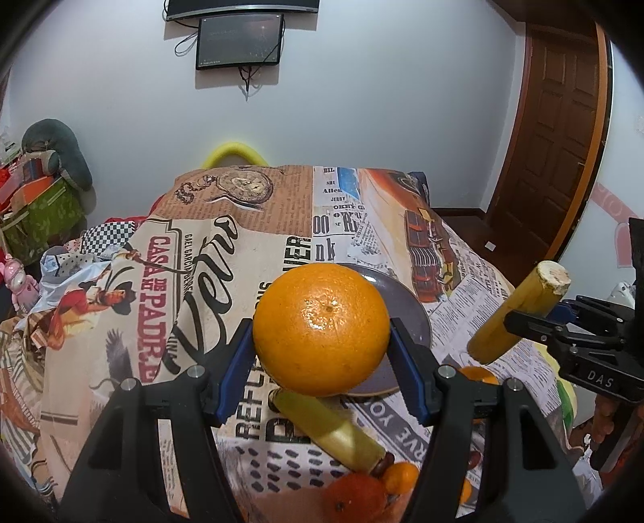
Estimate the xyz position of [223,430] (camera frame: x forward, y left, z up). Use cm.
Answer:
(17.4, 9.1, -15.8)

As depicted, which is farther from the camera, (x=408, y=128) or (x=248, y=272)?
(x=408, y=128)

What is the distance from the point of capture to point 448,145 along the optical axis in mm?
1464

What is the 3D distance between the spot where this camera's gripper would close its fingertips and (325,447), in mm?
127

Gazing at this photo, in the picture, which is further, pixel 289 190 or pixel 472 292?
pixel 289 190

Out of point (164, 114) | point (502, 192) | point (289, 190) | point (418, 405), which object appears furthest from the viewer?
point (502, 192)

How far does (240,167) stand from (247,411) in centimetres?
53.2

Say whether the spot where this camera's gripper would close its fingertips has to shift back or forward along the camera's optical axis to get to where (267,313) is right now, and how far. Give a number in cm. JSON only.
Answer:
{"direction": "back", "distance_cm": 3.1}

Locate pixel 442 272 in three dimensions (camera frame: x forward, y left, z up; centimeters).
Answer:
(38.3, -20.2, -2.3)

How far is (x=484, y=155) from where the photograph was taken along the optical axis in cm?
159.6

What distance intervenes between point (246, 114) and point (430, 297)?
3.833ft

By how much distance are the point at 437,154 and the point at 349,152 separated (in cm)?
67.9

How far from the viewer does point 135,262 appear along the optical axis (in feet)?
0.955

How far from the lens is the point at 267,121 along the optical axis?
109.1 centimetres

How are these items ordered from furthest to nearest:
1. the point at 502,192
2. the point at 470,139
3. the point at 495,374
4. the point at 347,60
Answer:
the point at 502,192 → the point at 470,139 → the point at 347,60 → the point at 495,374

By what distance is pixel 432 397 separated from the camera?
0.213 feet

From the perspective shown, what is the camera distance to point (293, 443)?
0.174 metres

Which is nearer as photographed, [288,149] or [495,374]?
[495,374]

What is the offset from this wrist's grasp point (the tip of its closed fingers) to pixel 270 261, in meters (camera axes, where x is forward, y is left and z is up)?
(0.241, 0.079, 0.031)

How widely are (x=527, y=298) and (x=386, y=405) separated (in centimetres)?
16.6

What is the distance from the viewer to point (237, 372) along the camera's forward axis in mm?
81

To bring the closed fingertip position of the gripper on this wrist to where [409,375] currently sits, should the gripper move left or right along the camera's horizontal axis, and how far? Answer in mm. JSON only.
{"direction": "right", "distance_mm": 31}

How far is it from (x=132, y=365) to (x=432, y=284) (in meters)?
0.425

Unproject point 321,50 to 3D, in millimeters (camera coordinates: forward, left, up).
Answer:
(907, 5, 1042)

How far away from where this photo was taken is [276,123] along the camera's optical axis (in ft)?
3.641

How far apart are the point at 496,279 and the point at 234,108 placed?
49.06 inches

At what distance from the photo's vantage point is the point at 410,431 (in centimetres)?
18.5
